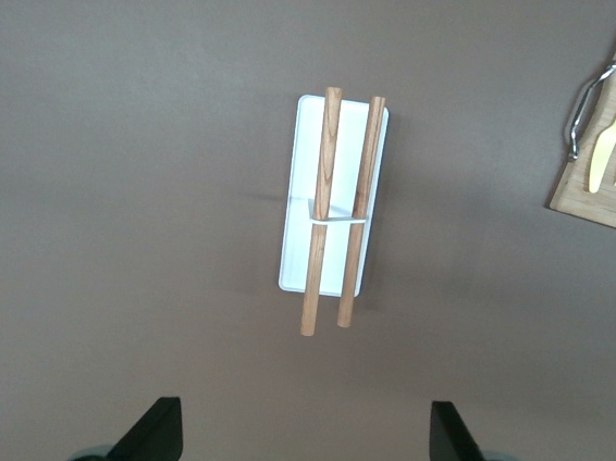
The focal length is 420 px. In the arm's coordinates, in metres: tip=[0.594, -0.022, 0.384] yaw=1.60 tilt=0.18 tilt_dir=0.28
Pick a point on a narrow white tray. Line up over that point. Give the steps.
Narrow white tray: at (355, 113)
Spot straight below the gripper: (310, 260)
Gap right in the image ≈ 0.056 m
Gap up in the image ≈ 0.144 m
Image right, in the arm's axes = (cos(yaw), sin(yaw)) = (cos(1.60), sin(1.60)) = (-0.029, 1.000)
Image up, in the arm's axes = (-sin(yaw), cos(yaw)) = (-1.000, -0.029)
Move = gap right · image right + gap up · image up = 0.056 · (-0.029, 1.000) + 0.144 · (-1.000, -0.029) = (-0.146, 0.052) m
New position = tip + move = (0.594, -0.022) + (-0.146, 0.052) = (0.448, 0.030) m
Distance to move = √((-0.146)² + 0.052²) = 0.155 m
Lined up before moving (within 0.02 m)? 0.155 ≥ 0.02, so no
